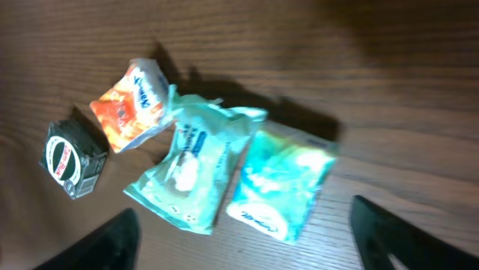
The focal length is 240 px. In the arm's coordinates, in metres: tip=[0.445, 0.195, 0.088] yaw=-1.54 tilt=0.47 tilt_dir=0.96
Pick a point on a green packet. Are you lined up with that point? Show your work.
Green packet: at (178, 188)
Going straight down, the gripper lands at: (276, 175)
Gap right in the picture ≈ -0.074 m
Gap up in the picture ≈ -0.020 m
Picture right, in the arm's axes = (cos(yaw), sin(yaw)) = (cos(-1.54), sin(-1.54)) = (0.031, -1.000)
Picture up, in the arm's axes = (-sin(yaw), cos(yaw)) = (1.000, 0.031)
Move = gap right × picture right + gap up × picture up = -0.074 × (0.031, -1.000) + (-0.020) × (1.000, 0.031) = (-0.022, 0.073) m
New position = tip + move = (0.445, 0.195) + (-0.022, 0.073) = (0.423, 0.268) m
Distance to move = √((-0.022)² + 0.073²) = 0.076 m
Lined up (within 0.02 m)? 0.076 ≥ 0.02, so no
